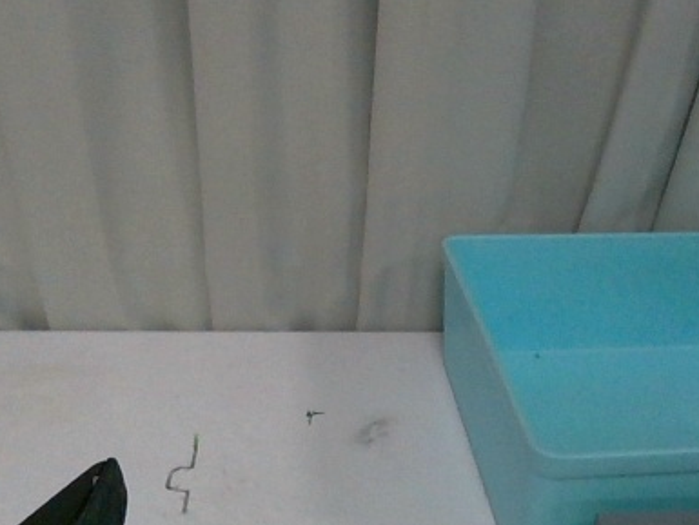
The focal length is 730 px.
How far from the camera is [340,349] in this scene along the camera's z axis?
1.917ft

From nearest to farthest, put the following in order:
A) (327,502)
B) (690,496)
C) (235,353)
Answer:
1. (690,496)
2. (327,502)
3. (235,353)

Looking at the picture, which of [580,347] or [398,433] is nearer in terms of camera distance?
[398,433]

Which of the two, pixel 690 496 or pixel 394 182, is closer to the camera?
pixel 690 496

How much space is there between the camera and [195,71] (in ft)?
1.589

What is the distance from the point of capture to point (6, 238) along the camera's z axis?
560 mm

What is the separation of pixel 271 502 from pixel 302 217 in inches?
8.41

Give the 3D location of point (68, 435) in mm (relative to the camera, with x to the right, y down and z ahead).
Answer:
(-194, 119, 489)

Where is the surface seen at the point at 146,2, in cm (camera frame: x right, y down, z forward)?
(-13.0, -16.5, 47.2)

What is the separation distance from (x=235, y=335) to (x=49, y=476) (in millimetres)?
193

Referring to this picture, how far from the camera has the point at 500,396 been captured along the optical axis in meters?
0.392

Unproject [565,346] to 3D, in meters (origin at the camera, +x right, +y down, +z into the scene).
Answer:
(0.174, 0.068, 0.582)

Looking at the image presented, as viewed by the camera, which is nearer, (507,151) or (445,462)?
(445,462)

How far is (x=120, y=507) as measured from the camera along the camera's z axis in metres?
0.098

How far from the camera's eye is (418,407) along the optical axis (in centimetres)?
52.2

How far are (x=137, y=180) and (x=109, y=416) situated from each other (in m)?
0.171

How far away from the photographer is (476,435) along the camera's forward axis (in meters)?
0.458

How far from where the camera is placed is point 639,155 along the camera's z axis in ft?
1.750

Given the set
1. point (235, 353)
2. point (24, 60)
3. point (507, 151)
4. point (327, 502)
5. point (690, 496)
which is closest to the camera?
point (690, 496)

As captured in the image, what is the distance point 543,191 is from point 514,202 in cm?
2.3

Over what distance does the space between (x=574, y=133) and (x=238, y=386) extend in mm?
308

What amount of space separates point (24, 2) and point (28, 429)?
0.920 ft

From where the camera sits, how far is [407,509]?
0.435 m
